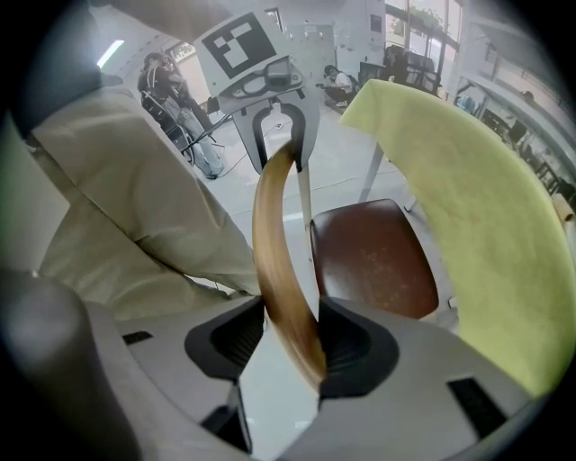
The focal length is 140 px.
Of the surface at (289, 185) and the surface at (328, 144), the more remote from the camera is the surface at (328, 144).
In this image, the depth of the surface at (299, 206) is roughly 1110 mm.
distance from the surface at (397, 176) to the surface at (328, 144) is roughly 920 mm
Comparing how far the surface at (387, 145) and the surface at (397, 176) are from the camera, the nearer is the surface at (387, 145).
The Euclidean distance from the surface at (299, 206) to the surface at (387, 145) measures 827 mm.
